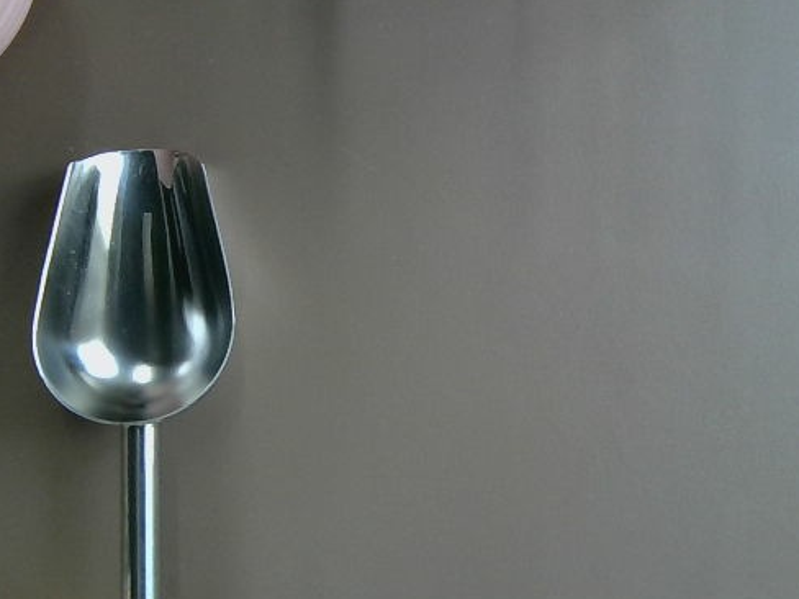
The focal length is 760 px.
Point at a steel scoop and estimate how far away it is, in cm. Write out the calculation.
Position in the image: (131, 323)
Edges: (36, 362), (198, 396)
Size in pixels = √((198 − 36)² + (396 − 362)²) = 166 px
True size ≈ 7.9 cm
Depth = focal length × true size / size in pixels = 760 × 7.9 / 166 = 36.2 cm
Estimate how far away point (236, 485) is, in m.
0.423
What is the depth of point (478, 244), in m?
0.436
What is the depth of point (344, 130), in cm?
42.8
